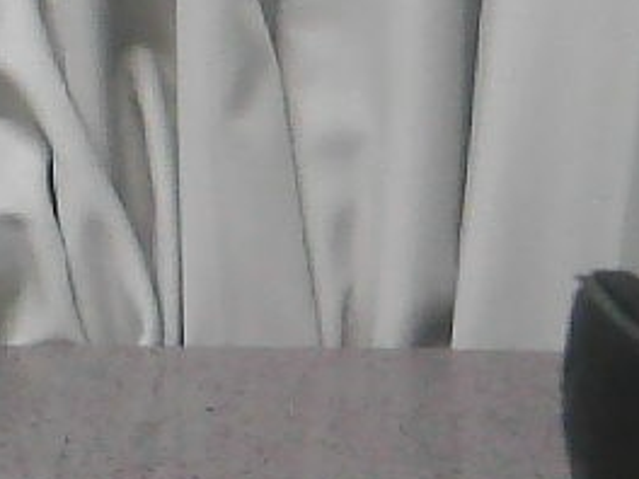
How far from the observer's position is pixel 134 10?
656 millimetres

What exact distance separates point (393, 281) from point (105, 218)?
165 millimetres

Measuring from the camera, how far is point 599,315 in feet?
0.356

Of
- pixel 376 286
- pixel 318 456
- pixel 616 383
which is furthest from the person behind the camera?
pixel 376 286

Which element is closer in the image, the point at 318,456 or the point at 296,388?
the point at 318,456

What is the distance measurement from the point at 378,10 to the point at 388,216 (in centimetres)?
11.4

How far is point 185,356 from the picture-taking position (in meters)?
0.670

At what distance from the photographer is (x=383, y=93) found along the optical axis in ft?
2.141

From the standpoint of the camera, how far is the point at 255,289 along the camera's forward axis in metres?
0.677

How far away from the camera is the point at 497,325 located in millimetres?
689

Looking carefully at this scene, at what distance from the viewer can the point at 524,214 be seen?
66.1 centimetres

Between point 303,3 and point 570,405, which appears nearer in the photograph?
point 570,405

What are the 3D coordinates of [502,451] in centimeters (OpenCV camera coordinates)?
(8.4, 9.7, 58.0)

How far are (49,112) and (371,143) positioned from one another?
7.11 inches

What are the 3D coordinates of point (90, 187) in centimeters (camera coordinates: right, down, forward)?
(-12.8, -2.9, 66.3)

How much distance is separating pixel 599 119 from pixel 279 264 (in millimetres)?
191

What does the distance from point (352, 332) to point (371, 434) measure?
0.391 ft

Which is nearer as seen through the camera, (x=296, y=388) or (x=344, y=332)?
(x=296, y=388)

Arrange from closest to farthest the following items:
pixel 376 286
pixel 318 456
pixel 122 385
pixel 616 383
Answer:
1. pixel 616 383
2. pixel 318 456
3. pixel 122 385
4. pixel 376 286

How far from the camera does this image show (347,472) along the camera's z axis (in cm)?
55.4

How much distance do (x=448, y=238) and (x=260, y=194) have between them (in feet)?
0.358

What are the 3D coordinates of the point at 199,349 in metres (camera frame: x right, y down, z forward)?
(-0.067, 0.061, 0.681)

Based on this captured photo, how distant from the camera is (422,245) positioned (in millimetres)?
673
